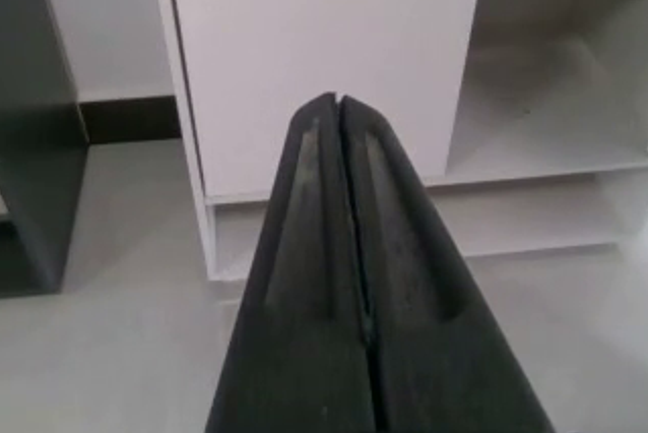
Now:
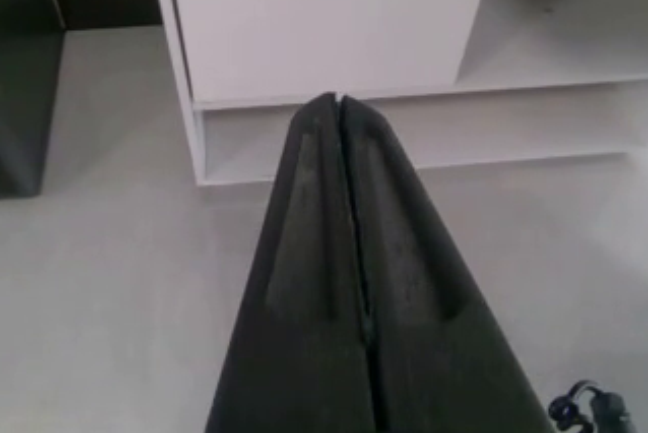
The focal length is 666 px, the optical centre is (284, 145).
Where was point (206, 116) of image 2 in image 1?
[217, 211]
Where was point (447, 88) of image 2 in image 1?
[438, 179]
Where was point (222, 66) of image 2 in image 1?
[231, 162]
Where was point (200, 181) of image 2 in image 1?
[211, 276]
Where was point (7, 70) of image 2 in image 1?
[37, 173]
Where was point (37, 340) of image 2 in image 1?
[51, 431]
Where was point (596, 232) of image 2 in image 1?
[593, 320]
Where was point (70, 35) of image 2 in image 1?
[93, 149]
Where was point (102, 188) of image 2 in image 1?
[119, 285]
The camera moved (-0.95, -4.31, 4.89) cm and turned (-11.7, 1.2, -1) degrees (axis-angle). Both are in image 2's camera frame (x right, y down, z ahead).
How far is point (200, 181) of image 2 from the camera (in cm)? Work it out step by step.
Same point in image 1: (211, 276)
Lens distortion: small
Without the rotation = (211, 276) rotated by (11.7, -1.2, 1) degrees = (197, 137)
Disparity in y = 137 − 181 = -44 px
Pixels from centre = 137 − 145 = -8 px
Depth = (focal length × move down − pixels from centre × move ahead) ÷ disparity = (666 × (-4.31) − (-8) × 4.89) ÷ (-44) = (-2870.46 − (-39.12)) ÷ (-44) = -2831.34 ÷ (-44) = 64.3 cm
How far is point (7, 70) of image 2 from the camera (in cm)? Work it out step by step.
Same point in image 1: (37, 173)
Lens distortion: small
Without the rotation = (37, 173) rotated by (11.7, -1.2, 1) degrees = (18, 31)
Disparity in y = 31 − 70 = -39 px
Pixels from centre = 31 − 145 = -114 px
Depth = (focal length × move down − pixels from centre × move ahead) ÷ disparity = (666 × (-4.31) − (-114) × 4.89) ÷ (-39) = (-2870.46 − (-557.46)) ÷ (-39) = -2313 ÷ (-39) = 59.3 cm
